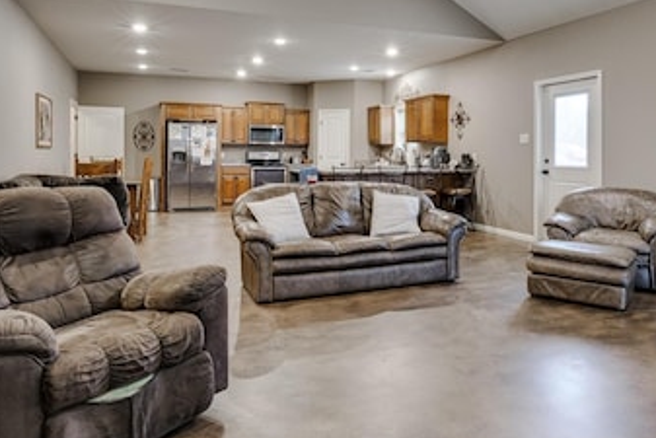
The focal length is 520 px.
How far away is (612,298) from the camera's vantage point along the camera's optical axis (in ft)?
12.1

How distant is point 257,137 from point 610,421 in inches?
360

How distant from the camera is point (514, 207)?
6707 mm

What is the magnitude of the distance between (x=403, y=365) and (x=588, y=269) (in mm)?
1798

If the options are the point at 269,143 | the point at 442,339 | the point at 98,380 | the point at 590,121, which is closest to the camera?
the point at 98,380

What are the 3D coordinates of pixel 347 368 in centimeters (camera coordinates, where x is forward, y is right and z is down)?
(285, 11, 77)

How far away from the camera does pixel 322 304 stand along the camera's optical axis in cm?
399

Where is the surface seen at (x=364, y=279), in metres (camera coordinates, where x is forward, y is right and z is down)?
(4.25, 0.31, 0.46)

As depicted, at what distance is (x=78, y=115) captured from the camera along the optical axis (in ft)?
31.7

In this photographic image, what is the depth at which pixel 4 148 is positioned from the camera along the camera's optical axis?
4.77 meters

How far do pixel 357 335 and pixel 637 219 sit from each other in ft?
9.53

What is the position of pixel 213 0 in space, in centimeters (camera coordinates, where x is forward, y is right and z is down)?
(515, -115, -222)

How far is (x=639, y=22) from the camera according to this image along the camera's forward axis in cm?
475

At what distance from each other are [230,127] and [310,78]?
188 centimetres

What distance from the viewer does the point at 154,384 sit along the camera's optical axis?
6.88 feet

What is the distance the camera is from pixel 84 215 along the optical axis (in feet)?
8.42

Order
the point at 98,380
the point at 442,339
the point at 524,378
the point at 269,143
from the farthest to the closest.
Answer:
the point at 269,143
the point at 442,339
the point at 524,378
the point at 98,380

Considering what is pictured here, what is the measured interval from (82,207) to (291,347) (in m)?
1.38

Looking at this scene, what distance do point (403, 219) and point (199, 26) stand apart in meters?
3.42

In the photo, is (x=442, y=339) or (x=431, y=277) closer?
(x=442, y=339)

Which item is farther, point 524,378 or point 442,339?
point 442,339

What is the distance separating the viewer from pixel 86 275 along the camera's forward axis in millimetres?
2501
